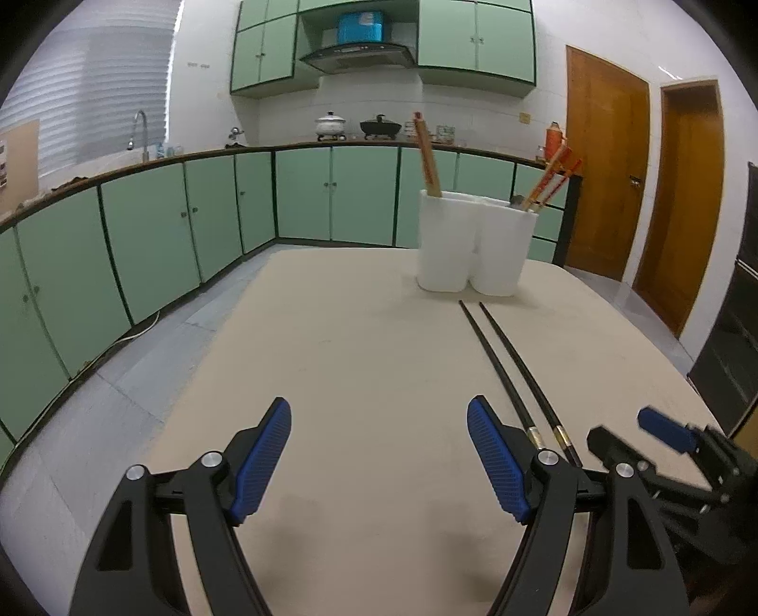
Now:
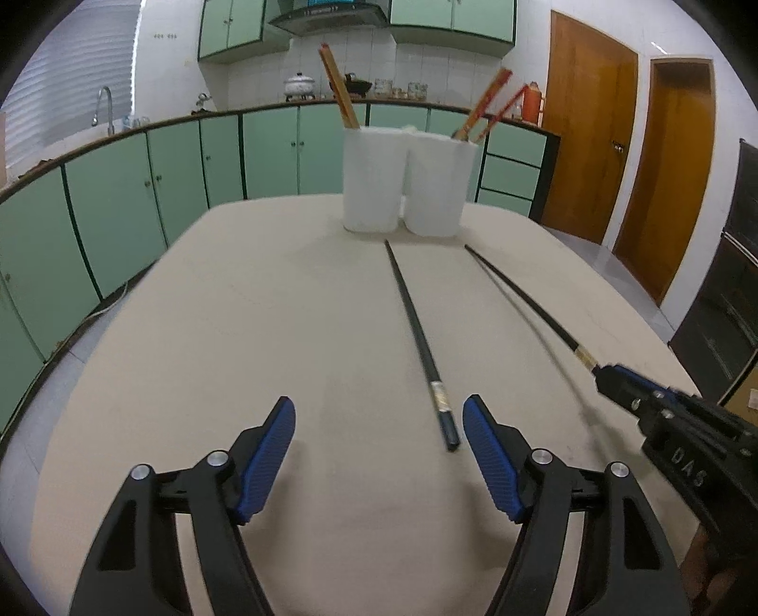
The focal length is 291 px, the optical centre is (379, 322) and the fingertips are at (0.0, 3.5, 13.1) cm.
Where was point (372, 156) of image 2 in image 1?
[450, 222]
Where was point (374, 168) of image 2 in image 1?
[453, 234]
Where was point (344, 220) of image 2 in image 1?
[419, 278]
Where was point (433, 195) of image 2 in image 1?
[498, 258]
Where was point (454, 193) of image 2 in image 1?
[516, 257]
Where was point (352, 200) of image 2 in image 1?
[428, 260]
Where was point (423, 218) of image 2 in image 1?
[488, 279]
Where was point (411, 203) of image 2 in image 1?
[478, 265]
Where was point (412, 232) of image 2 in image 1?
[478, 292]
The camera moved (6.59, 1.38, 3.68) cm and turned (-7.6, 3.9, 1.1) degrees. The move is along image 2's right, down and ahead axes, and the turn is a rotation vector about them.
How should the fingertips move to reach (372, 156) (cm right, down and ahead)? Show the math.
Match in image 1: (450, 222)
Lens distortion: too large to triangulate
Depth ≈ 26.2 cm
Right of the camera ≈ -0.7 cm
Down from the camera ≈ -16.9 cm
From the fingertips = (right, down, depth) - fingertips = (-0.7, -16.9, 26.2) - (0.0, 3.5, 13.1) = (-0.7, -20.4, 13.1) cm
Between the fingers? no
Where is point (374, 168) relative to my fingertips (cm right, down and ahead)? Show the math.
Match in image 1: (453, 234)
Lens distortion: too large to triangulate
Depth ≈ 27.1 cm
Right of the camera ≈ -0.4 cm
Down from the camera ≈ -15.9 cm
From the fingertips = (right, down, depth) - fingertips = (-0.4, -15.9, 27.1) - (0.0, 3.5, 13.1) = (-0.4, -19.4, 14.0) cm
Between the fingers? no
